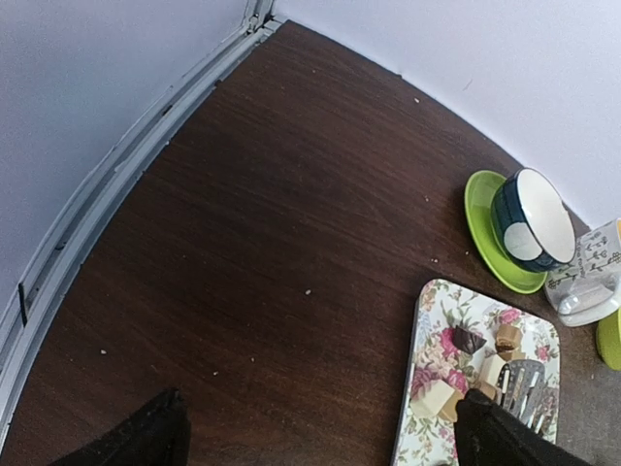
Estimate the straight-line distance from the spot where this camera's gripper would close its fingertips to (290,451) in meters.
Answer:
0.12

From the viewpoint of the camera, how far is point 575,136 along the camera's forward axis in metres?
0.38

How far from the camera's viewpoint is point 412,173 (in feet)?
1.06

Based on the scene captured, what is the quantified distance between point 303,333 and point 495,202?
0.23 meters

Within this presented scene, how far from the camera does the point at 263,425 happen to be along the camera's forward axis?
7.23 inches

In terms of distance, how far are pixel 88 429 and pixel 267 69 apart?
35.2cm

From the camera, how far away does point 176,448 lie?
0.08 meters

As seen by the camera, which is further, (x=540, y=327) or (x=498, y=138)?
(x=498, y=138)

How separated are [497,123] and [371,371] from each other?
0.41m

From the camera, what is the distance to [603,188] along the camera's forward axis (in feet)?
1.40

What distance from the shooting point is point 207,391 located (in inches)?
7.09

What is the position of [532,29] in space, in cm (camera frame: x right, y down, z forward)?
(26.8, -26.7, 29.2)

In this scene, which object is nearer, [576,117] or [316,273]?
[316,273]

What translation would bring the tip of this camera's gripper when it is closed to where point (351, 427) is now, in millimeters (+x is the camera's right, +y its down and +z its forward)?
(21, 76, 109)

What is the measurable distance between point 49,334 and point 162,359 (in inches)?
3.16

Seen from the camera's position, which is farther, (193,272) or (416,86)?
(416,86)

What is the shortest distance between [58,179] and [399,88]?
15.20 inches

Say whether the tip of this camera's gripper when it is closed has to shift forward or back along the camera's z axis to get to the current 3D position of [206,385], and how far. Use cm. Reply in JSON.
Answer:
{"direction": "forward", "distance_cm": 8.8}

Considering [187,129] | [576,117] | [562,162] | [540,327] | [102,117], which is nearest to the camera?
[102,117]

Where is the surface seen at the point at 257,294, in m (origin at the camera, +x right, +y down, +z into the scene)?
(-0.042, 0.036, 0.217)

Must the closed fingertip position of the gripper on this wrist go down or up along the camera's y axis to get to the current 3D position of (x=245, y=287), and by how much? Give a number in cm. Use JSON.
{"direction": "up", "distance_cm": 2.2}

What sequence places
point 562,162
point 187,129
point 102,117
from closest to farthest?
point 102,117, point 187,129, point 562,162

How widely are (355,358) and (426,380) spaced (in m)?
0.06

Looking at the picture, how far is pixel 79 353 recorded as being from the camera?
0.518 feet

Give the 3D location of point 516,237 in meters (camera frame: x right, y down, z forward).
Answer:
(0.189, -0.004, 0.274)

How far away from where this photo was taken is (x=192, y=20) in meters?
0.25

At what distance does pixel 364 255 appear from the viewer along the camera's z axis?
0.26m
